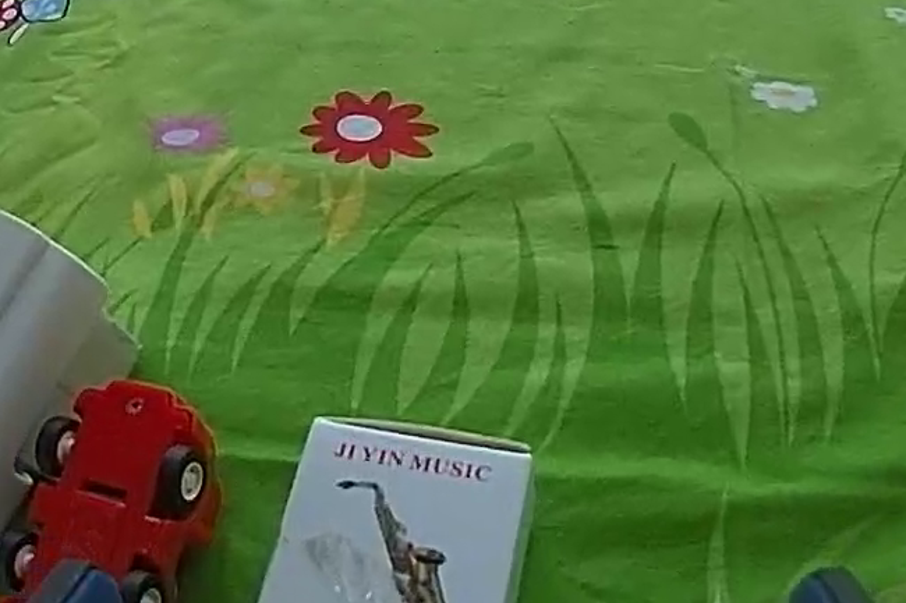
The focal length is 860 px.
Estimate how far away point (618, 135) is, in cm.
23.9
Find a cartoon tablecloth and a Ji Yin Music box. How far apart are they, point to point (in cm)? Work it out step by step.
Cartoon tablecloth: pixel (724, 240), depth ≈ 21.5 cm
Ji Yin Music box: pixel (396, 560), depth ≈ 13.6 cm
Offset in the image plane ≈ 9.9 cm
Depth offset = 21.5 - 13.6 = 7.9 cm
Straight-line distance = sqrt(offset in the image plane^2 + depth offset^2) = sqrt(9.9^2 + 7.9^2) = 12.7 cm
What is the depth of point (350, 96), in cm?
25.7
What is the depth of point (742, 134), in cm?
23.5
